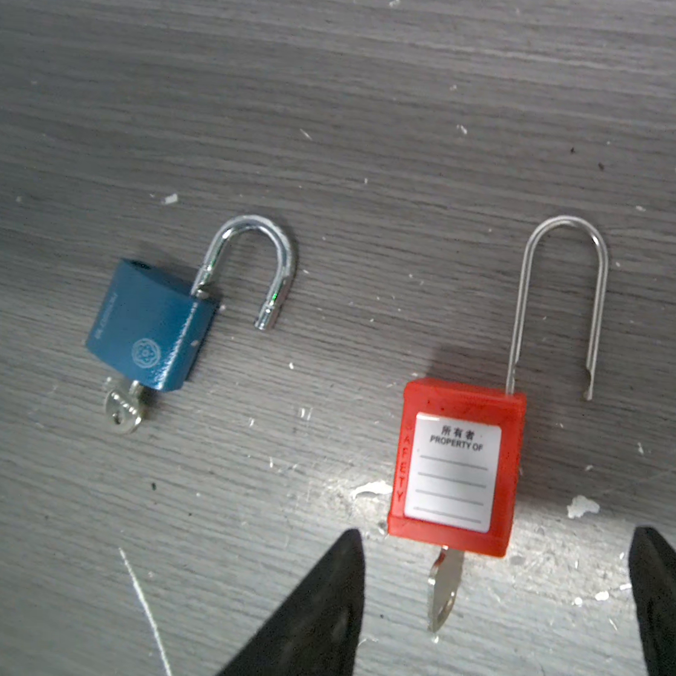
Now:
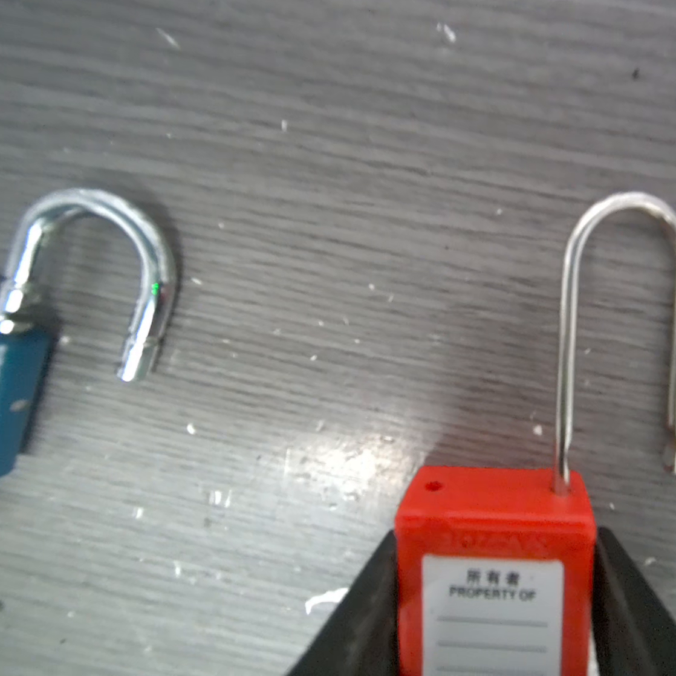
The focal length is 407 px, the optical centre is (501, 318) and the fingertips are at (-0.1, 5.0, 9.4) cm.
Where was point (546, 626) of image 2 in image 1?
[487, 469]
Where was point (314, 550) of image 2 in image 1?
[361, 452]
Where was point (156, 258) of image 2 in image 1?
[285, 256]
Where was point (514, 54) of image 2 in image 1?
[501, 140]
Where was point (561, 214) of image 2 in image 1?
[527, 232]
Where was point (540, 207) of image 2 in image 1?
[515, 227]
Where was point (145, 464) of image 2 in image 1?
[260, 389]
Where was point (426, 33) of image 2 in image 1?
[450, 130]
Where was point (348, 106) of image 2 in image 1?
[403, 170]
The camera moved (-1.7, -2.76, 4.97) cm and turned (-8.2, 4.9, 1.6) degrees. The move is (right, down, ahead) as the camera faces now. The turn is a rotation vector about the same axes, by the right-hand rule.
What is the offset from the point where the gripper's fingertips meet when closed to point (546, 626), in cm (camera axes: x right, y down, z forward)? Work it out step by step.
In image 1: (487, 469)
Lens distortion: small
Corrected for the turn = (487, 469) rotated by (8.2, -4.9, -1.6) degrees = (457, 407)
Disparity in y = 407 − 626 = -219 px
Pixels from centre = 407 − 318 = 89 px
Depth = (focal length × move down − pixels from centre × move ahead) ÷ disparity = (407 × (-2.76) − 89 × 4.97) ÷ (-219) = (-1123.32 − 442.33) ÷ (-219) = -1565.65 ÷ (-219) = 7.1 cm
Right of the camera ≈ 0.8 cm
Down from the camera ≈ 5.1 cm
Offset = (right, down, depth) − fingertips = (0.8, 5.1, 7.1) − (-0.1, 5.0, 9.4) = (0.9, 0.1, -2.3) cm
Would the fingertips close on that exact spot? maybe
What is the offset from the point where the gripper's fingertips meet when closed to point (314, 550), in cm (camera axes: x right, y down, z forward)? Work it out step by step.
In image 1: (361, 452)
Lens distortion: small
Corrected for the turn = (361, 452) rotated by (8.2, -4.9, -1.6) degrees = (330, 397)
Disparity in y = 397 − 550 = -153 px
Pixels from centre = 397 − 318 = 79 px
Depth = (focal length × move down − pixels from centre × move ahead) ÷ disparity = (407 × (-2.76) − 79 × 4.97) ÷ (-153) = (-1123.32 − 392.63) ÷ (-153) = -1515.95 ÷ (-153) = 9.9 cm
Right of the camera ≈ -4.5 cm
Down from the camera ≈ 5.3 cm
Offset = (right, down, depth) − fingertips = (-4.5, 5.3, 9.9) − (-0.1, 5.0, 9.4) = (-4.4, 0.3, 0.5) cm
Would the fingertips close on that exact spot? maybe
